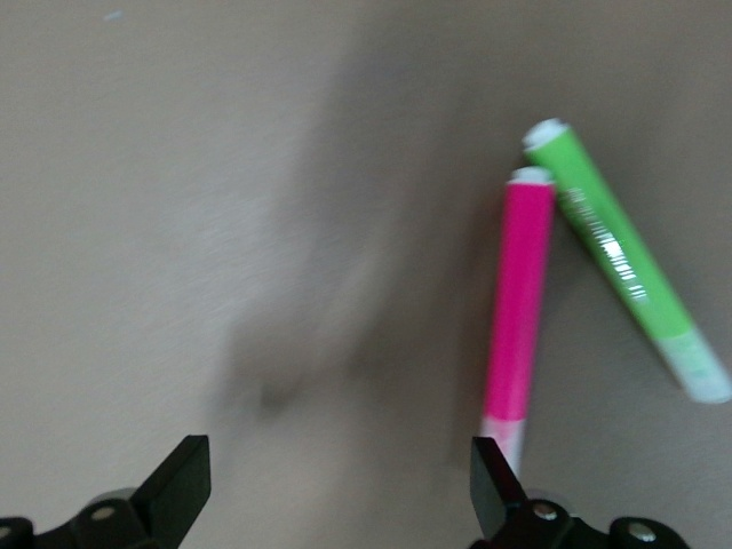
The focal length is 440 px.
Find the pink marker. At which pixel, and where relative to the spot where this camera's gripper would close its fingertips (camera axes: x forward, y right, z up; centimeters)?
(522, 296), offset (0.2, 6.8, 5.6)

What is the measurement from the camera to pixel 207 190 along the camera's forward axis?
16.7 centimetres

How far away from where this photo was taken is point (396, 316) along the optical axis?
0.176m

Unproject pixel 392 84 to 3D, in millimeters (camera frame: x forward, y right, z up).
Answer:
(162, 9, 72)

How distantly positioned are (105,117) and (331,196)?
3.45 inches

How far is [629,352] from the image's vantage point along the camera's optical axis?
18.0 centimetres

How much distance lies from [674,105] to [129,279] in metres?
0.218

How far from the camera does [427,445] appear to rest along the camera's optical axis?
186 millimetres

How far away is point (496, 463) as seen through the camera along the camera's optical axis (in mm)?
128

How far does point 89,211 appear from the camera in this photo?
0.550ft

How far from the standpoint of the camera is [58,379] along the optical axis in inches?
7.02

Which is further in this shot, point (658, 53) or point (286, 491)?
point (286, 491)

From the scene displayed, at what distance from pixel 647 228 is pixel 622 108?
0.047 m

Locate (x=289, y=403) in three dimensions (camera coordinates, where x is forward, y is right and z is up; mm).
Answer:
(182, -33, -51)

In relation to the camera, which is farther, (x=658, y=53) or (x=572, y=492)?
(x=572, y=492)

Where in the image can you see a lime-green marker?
[623, 257]

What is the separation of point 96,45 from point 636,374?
0.244m

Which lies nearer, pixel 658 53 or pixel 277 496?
pixel 658 53

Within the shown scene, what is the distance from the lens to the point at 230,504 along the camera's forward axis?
0.189m
